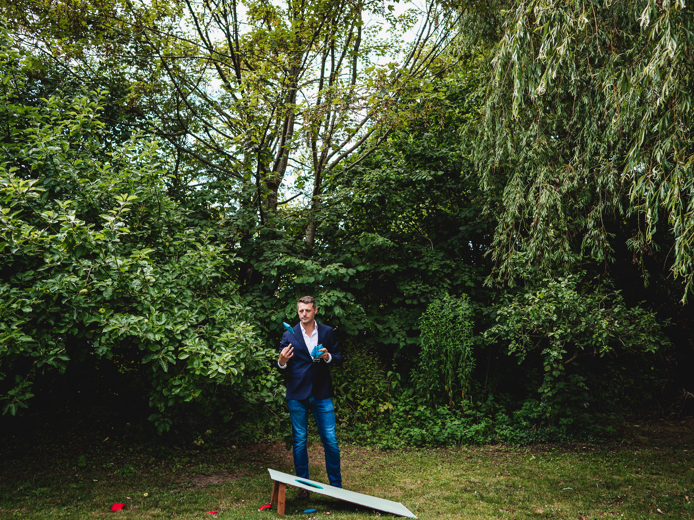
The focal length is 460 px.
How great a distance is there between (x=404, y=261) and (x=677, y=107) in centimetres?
505

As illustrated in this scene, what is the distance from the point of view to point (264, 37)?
7.28m

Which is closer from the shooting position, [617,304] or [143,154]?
[143,154]

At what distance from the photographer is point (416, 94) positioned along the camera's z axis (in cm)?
731

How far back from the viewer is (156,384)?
4.67 meters

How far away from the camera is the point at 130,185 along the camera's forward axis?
16.8ft

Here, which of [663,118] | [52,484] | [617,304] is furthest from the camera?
[617,304]

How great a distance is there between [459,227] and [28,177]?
6481 mm

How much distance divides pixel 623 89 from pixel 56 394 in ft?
25.8

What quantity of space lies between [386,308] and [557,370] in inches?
122

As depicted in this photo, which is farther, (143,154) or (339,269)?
(339,269)

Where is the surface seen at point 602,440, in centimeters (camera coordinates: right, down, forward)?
(386, 273, 698)

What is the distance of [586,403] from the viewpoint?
7421mm

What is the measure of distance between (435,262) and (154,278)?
4.86 meters

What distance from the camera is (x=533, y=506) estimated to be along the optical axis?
441 centimetres

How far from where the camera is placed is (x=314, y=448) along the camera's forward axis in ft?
22.2

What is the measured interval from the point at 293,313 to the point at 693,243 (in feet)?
15.7

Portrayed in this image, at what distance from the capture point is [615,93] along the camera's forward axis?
14.4ft

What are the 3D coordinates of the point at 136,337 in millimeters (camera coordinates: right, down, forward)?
(-1965, 727, 4301)

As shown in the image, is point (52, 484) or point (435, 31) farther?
point (435, 31)

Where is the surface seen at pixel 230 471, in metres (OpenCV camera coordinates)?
(-1.41, 2.56, 5.57)

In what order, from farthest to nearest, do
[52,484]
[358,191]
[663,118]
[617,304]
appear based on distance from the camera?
[358,191]
[617,304]
[52,484]
[663,118]

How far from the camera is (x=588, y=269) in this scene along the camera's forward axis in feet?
24.2
